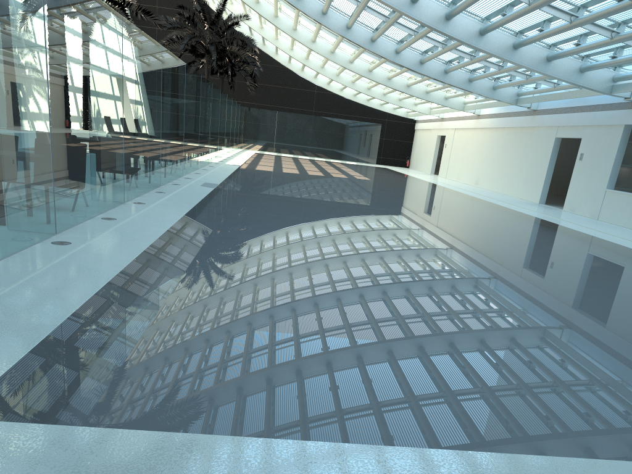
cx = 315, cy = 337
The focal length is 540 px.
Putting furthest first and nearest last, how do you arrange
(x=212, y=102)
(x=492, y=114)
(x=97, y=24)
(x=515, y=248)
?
(x=492, y=114) → (x=212, y=102) → (x=515, y=248) → (x=97, y=24)

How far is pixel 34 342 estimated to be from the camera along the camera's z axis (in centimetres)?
334

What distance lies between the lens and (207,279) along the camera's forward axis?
5.13 metres

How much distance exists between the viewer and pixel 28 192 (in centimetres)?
523

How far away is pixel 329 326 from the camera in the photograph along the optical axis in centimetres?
426

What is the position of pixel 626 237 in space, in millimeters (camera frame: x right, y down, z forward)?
(7103, -2286, 12323)

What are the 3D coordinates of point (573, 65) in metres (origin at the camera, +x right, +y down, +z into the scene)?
(6.69, -7.05, 13.97)

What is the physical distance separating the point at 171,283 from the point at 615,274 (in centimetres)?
644

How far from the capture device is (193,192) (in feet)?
37.1

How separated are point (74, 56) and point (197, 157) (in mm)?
10519

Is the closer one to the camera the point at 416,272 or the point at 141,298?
the point at 141,298

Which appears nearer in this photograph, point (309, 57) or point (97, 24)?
point (97, 24)

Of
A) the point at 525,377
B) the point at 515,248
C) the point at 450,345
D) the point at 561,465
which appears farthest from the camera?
the point at 515,248

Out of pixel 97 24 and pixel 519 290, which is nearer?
pixel 519 290

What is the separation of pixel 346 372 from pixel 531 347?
1773mm

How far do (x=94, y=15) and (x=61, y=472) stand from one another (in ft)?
21.5

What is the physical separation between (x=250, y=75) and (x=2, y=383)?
34.9 metres

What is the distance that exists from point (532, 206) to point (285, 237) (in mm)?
13138

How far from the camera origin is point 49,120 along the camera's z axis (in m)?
5.56

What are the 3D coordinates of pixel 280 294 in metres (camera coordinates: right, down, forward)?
(-0.33, -0.39, 4.94)

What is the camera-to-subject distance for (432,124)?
33.4 metres

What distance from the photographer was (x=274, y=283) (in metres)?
5.28

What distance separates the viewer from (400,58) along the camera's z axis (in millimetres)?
19139
